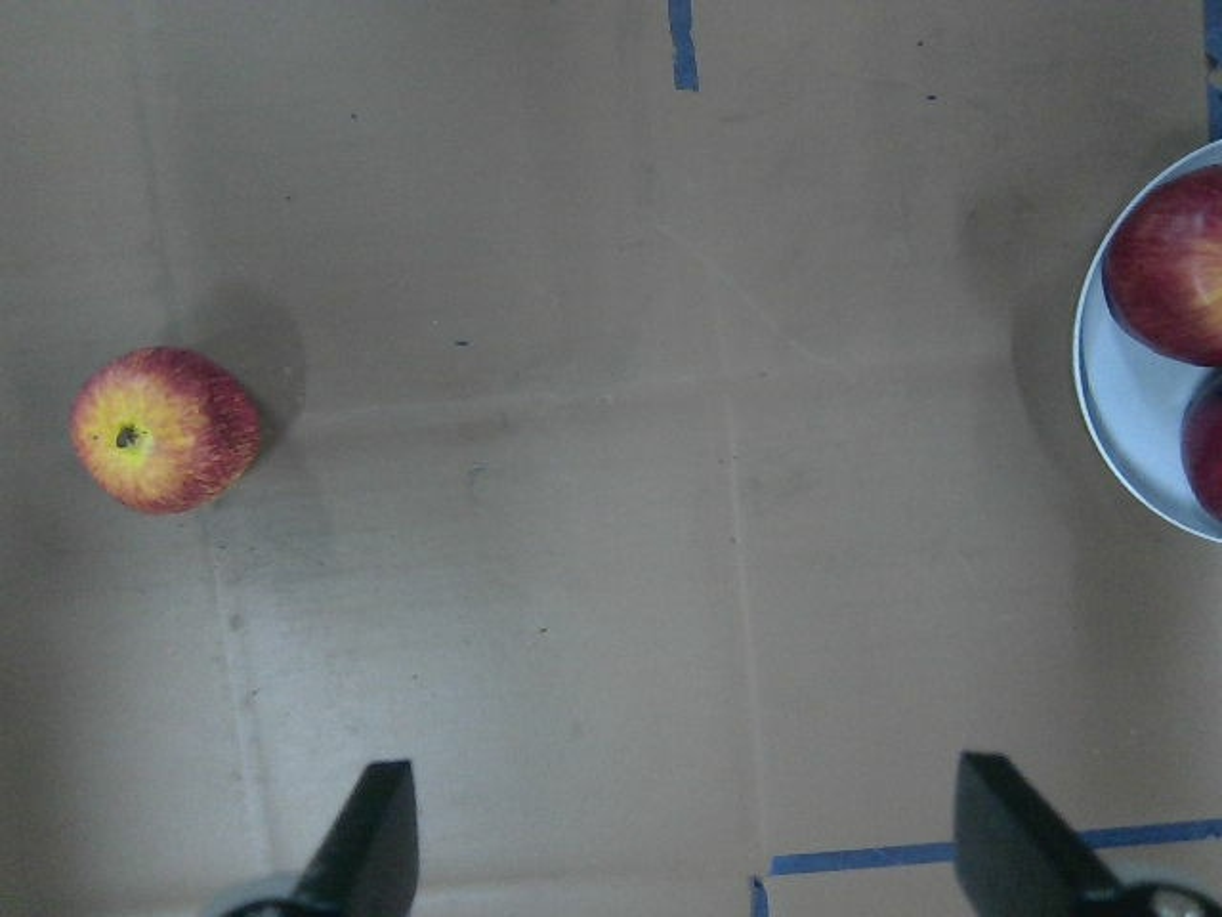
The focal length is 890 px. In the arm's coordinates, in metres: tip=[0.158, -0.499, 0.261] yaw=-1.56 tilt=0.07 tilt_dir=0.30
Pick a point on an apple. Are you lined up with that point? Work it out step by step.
Apple: pixel (163, 421)
Where the gripper would land: (656, 562)
Error right in the picture ≈ -0.198 m
Error up in the picture ≈ 0.071 m
Picture right, in the arm's axes = (cos(yaw), sin(yaw)) = (cos(-1.56), sin(-1.56)) = (0.011, -1.000)
Picture up, in the arm's axes = (-sin(yaw), cos(yaw)) = (1.000, 0.011)
Move = error right × picture right + error up × picture up = -0.198 × (0.011, -1.000) + 0.071 × (1.000, 0.011) = (0.069, 0.199) m
Goal = tip + move = (0.158, -0.499) + (0.069, 0.199) = (0.227, -0.300) m
Distance to move = √(0.069² + 0.199²) = 0.211 m
Lined up (within 0.02 m)? 0.211 ≥ 0.02, so no
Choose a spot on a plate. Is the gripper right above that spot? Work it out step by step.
Plate: pixel (1135, 392)
Where the gripper would land: (656, 562)
Error right in the picture ≈ 0.217 m
Error up in the picture ≈ 0.074 m
Picture right, in the arm's axes = (cos(yaw), sin(yaw)) = (cos(-1.56), sin(-1.56)) = (0.011, -1.000)
Picture up, in the arm's axes = (-sin(yaw), cos(yaw)) = (1.000, 0.011)
Move = error right × picture right + error up × picture up = 0.217 × (0.011, -1.000) + 0.074 × (1.000, 0.011) = (0.076, -0.216) m
Goal = tip + move = (0.158, -0.499) + (0.076, -0.216) = (0.234, -0.715) m
Distance to move = √(0.076² + (-0.216)²) = 0.229 m
Lined up (within 0.02 m)? 0.229 ≥ 0.02, so no
